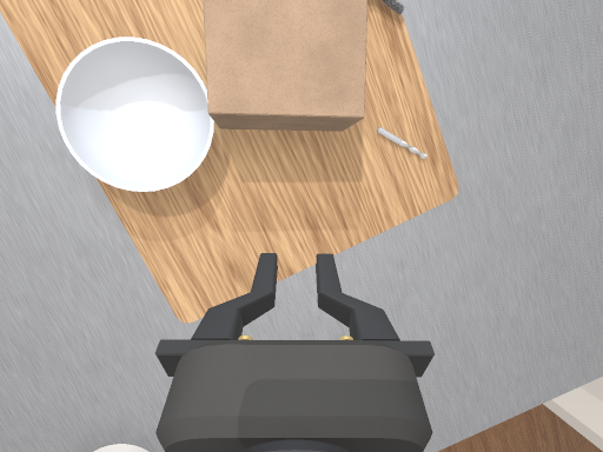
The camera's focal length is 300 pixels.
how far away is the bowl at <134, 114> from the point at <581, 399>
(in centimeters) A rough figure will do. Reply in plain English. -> It comes to 153 cm.
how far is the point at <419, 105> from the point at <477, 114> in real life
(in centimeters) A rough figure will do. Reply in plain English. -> 6 cm or so.
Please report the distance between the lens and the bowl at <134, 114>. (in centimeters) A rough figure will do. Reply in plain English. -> Estimated at 26 cm.
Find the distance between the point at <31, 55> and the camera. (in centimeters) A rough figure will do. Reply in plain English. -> Roughly 25 cm from the viewpoint.
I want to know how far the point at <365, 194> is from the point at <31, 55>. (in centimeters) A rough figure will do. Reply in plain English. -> Around 31 cm.
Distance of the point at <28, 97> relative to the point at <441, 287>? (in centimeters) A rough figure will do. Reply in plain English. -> I'd say 43 cm.
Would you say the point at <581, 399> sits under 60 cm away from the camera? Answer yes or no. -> no
